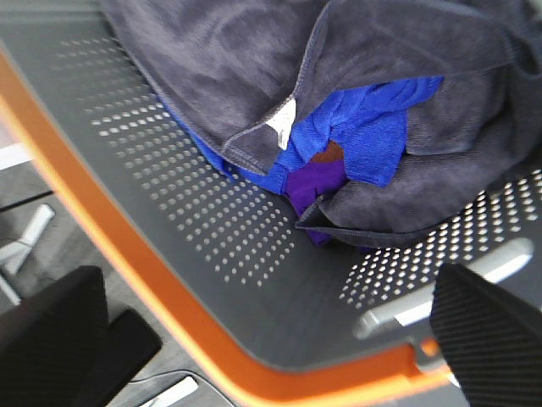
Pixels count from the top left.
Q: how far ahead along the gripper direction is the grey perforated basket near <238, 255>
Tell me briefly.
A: About 19.1 centimetres along the axis.
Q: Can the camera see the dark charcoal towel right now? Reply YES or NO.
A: YES.
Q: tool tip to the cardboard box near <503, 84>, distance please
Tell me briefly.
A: No cardboard box in view, so I can't say.
